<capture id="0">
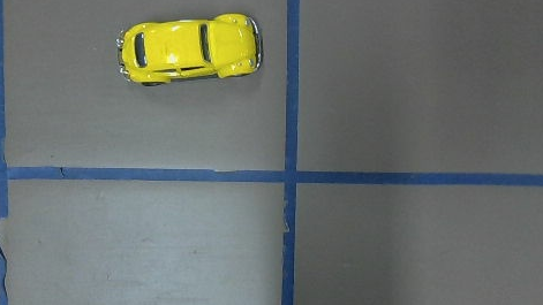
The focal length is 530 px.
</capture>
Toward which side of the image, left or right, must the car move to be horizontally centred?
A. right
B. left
A.
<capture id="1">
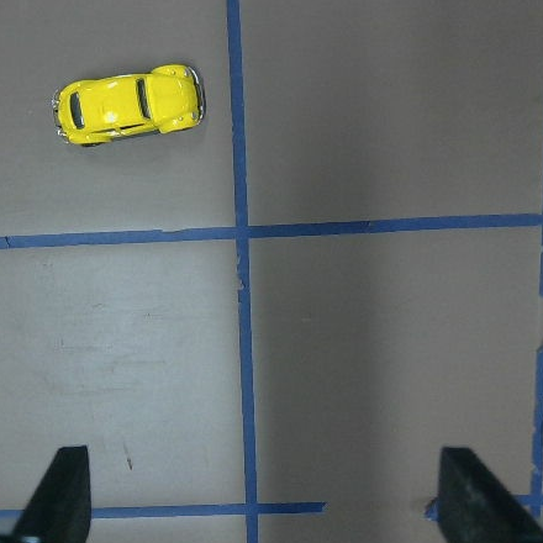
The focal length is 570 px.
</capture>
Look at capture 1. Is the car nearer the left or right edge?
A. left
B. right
A.
